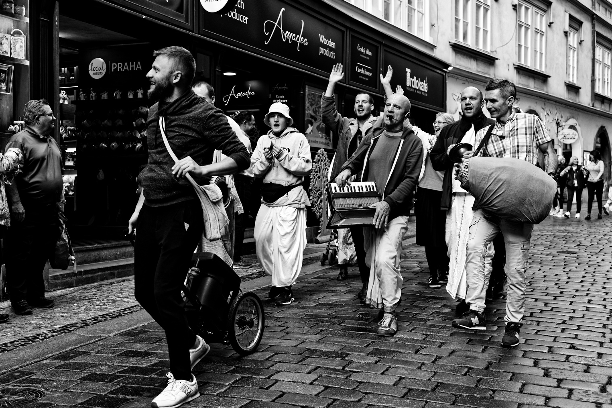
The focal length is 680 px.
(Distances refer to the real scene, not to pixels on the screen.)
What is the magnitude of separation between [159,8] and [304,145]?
347 cm

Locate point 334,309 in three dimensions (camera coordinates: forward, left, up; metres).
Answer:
(6.36, -0.26, -0.98)

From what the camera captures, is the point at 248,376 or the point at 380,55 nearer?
the point at 248,376

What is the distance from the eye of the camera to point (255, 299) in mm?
4938

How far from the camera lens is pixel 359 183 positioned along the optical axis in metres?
5.58

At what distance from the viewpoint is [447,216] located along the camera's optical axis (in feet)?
23.9

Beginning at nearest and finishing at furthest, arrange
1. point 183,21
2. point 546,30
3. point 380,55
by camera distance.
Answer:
point 183,21 → point 380,55 → point 546,30

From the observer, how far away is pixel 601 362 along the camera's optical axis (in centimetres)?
464

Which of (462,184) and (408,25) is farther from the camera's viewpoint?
(408,25)

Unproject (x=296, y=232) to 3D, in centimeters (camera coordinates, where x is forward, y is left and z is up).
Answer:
(684, 10, -29)

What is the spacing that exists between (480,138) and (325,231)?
692 centimetres

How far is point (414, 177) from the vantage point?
5.62m

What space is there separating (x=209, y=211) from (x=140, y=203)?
501mm

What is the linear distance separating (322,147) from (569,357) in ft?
31.6

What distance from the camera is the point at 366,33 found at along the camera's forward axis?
615 inches

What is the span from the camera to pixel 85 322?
5862mm

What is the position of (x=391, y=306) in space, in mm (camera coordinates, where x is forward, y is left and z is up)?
(5501, -688, -829)

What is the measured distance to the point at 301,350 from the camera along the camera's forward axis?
4870 mm

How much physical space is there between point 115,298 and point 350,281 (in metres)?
2.71

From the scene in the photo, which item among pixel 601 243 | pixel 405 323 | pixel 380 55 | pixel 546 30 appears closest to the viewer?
pixel 405 323

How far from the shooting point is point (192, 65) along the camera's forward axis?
3.86 m

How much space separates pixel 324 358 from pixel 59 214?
341cm
